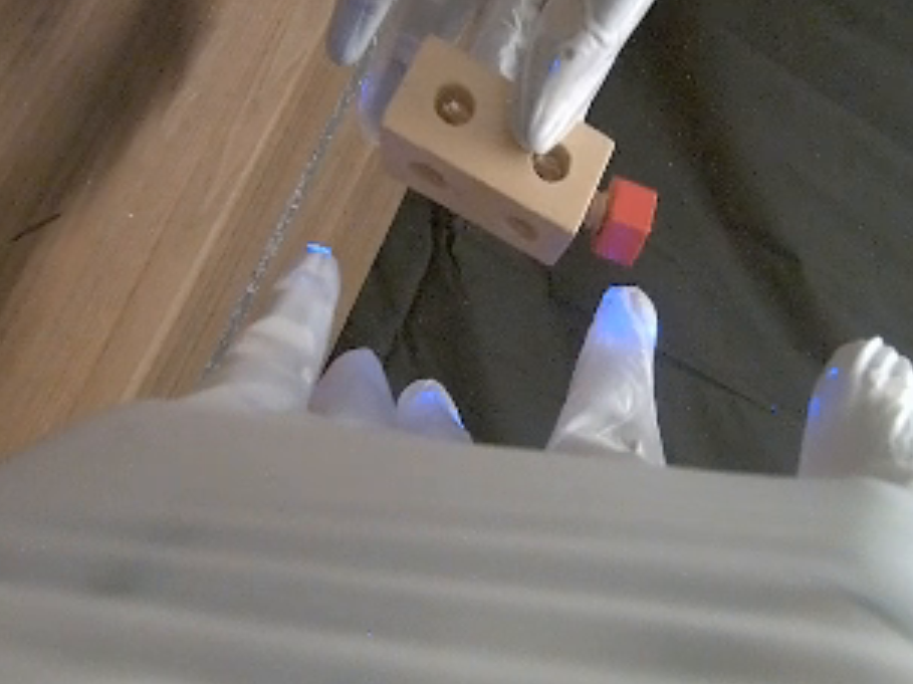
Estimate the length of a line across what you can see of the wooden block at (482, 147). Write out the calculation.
True size ≈ 6.5 cm
Edges: (392, 93), (586, 209)
Size in pixels = √((586 - 392)² + (209 - 93)²) = 226 px
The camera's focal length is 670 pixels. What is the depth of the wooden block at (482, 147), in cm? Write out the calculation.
Distance from the camera = focal length × true size / size in pixels = 670 × 6.5 / 226 = 19.3 cm
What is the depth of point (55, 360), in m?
0.26
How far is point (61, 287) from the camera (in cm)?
25.4
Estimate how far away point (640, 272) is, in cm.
76.2
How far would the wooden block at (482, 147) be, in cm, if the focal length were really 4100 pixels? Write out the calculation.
Distance from the camera = focal length × true size / size in pixels = 4100 × 6.5 / 226 = 117.9 cm
